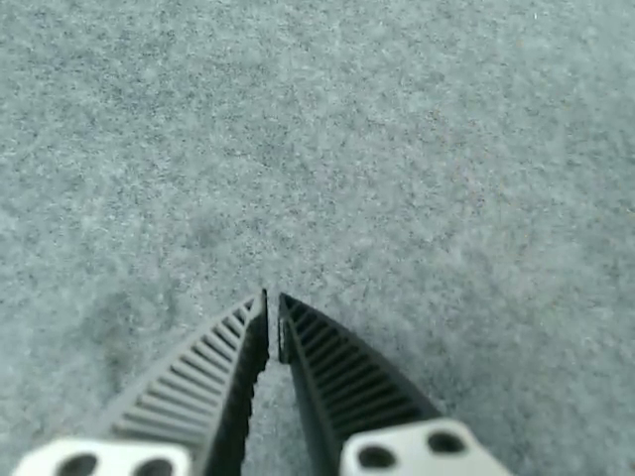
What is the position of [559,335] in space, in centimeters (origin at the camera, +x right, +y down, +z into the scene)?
(9.4, 3.8, 17.0)

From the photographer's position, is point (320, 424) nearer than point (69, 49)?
Yes

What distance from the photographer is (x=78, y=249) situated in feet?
0.543

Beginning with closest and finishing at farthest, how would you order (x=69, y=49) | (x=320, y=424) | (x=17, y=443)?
(x=320, y=424) < (x=17, y=443) < (x=69, y=49)

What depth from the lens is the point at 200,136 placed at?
0.618ft

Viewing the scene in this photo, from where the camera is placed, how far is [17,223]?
168 mm

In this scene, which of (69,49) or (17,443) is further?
(69,49)

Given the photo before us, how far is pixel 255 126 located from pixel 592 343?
15.8cm

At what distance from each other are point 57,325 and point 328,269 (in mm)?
97

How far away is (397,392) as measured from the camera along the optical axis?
0.288ft

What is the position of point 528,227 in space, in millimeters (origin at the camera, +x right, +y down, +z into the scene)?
(90, -3, 187)

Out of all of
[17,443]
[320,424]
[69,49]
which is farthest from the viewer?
[69,49]

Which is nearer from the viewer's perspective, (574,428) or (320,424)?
(320,424)

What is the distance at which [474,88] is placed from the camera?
0.215 m

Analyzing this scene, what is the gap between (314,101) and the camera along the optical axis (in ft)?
0.663

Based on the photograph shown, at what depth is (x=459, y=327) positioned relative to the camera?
16.4cm

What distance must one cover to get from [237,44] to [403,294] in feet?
0.445

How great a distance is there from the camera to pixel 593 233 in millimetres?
188

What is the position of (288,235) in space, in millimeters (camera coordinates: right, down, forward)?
(-8, 0, 175)

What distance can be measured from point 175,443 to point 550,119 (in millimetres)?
211

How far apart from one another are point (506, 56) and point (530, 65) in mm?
13

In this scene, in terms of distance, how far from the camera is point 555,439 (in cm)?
15.5

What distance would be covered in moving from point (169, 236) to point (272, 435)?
80mm
